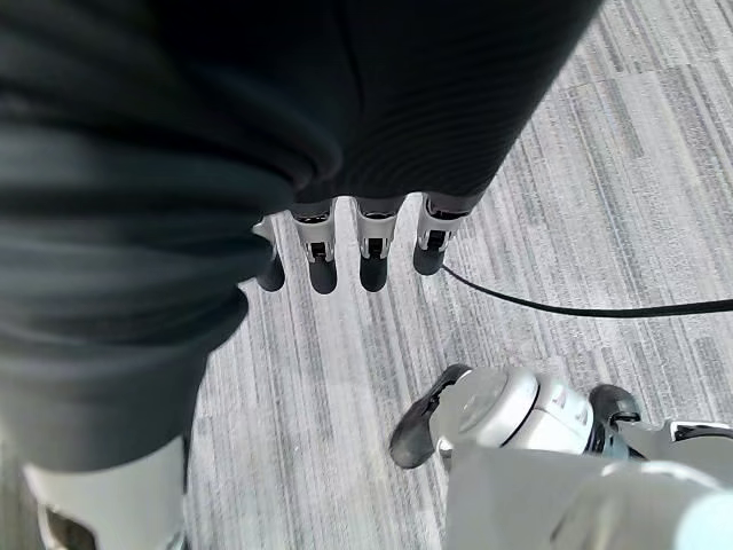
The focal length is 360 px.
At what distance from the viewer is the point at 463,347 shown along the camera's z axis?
59.9 cm

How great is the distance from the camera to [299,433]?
1.923 feet

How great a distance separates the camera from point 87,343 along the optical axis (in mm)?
54

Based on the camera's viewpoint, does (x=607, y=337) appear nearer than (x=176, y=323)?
No

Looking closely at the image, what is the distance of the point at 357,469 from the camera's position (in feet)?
1.886

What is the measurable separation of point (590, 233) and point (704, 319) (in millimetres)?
231

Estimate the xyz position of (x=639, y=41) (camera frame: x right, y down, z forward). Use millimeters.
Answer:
(547, -471, 674)

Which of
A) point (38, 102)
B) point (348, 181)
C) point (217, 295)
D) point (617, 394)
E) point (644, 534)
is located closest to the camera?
point (38, 102)

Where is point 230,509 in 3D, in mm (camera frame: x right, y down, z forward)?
(-185, 340, 570)

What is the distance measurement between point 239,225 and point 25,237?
0.029 metres

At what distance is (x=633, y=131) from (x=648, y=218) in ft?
0.538

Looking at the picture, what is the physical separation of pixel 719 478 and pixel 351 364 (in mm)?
447

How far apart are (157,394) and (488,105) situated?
79mm

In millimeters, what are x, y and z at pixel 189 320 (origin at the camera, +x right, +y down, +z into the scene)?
(-28, 5, 64)

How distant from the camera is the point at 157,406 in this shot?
0.208ft

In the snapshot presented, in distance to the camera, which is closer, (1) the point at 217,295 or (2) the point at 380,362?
(1) the point at 217,295

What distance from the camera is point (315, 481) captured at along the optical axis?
57.4cm

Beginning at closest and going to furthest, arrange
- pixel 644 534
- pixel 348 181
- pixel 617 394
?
1. pixel 348 181
2. pixel 644 534
3. pixel 617 394

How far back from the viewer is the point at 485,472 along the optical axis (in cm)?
20.3

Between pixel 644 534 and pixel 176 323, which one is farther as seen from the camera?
pixel 644 534

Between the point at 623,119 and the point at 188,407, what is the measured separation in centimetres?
84.9

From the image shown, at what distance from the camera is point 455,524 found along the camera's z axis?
7.95 inches

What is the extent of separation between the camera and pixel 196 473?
0.578 metres
